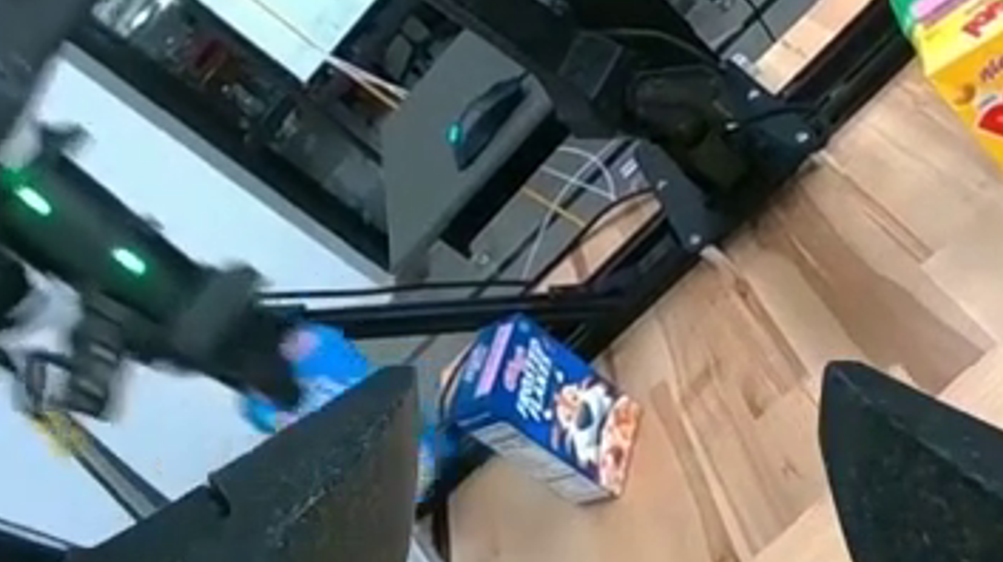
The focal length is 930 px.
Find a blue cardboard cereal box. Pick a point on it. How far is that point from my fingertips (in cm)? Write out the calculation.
Where the fingertips would meet: pixel (631, 399), depth: about 10.9 cm
Blue cardboard cereal box: pixel (529, 401), depth: about 58.6 cm
Forward = object depth - fingertip depth = 58.6 - 10.9 = 47.7 cm
Right of the fingertips: about -1.8 cm
Down from the fingertips: about 8.3 cm
Distance = sqrt(forward^2 + right^2 + down^2) = sqrt(47.7^2 + (-1.8)^2 + 8.3^2) = 48.5 cm
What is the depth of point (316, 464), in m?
0.078
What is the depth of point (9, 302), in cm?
51.3
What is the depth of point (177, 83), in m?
3.549
